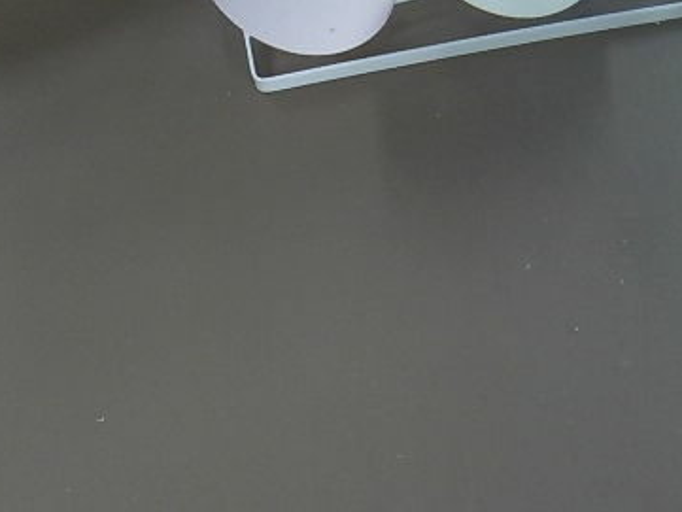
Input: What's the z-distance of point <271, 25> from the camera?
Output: roughly 0.302 meters
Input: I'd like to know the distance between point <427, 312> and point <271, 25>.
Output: roughly 0.147 meters
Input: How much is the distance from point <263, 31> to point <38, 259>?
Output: roughly 0.160 meters
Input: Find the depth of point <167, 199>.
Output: roughly 0.396 meters
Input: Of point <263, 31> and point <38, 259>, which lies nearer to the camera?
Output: point <263, 31>
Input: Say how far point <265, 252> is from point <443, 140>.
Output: roughly 0.095 meters
